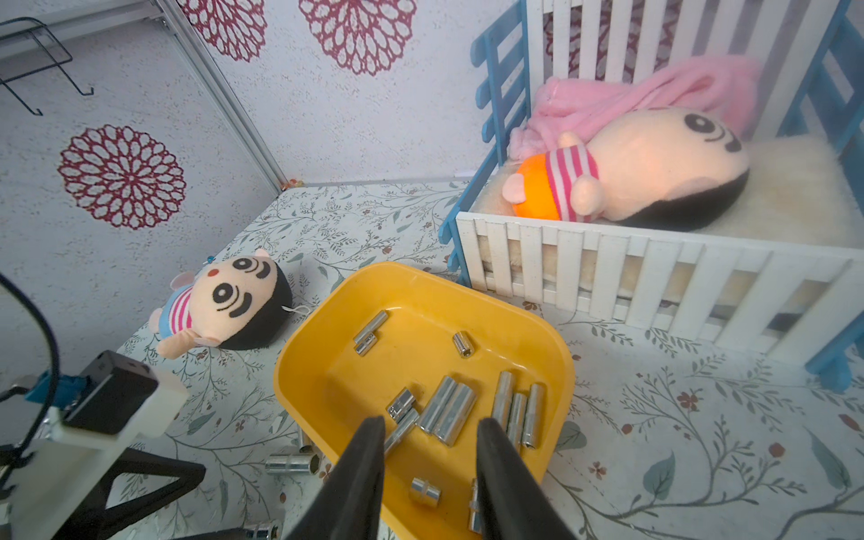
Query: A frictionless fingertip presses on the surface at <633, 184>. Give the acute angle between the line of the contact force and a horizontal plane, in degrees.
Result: 18 deg.
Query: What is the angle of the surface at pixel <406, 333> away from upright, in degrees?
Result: 86 deg.
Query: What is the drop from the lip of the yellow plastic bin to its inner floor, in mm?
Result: 64 millimetres.
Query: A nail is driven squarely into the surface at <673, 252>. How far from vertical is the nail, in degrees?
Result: 89 deg.
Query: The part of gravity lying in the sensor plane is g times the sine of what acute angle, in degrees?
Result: 47 deg.
